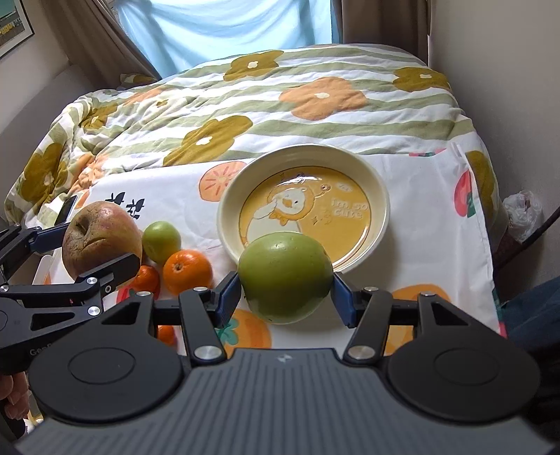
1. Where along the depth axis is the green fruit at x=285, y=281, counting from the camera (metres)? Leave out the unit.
0.120
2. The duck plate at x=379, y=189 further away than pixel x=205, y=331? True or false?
True
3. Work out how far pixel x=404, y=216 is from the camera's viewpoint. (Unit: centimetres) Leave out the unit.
30.0
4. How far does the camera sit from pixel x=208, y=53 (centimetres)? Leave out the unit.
137.7
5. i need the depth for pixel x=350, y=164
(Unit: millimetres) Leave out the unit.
331
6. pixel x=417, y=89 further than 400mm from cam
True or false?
True
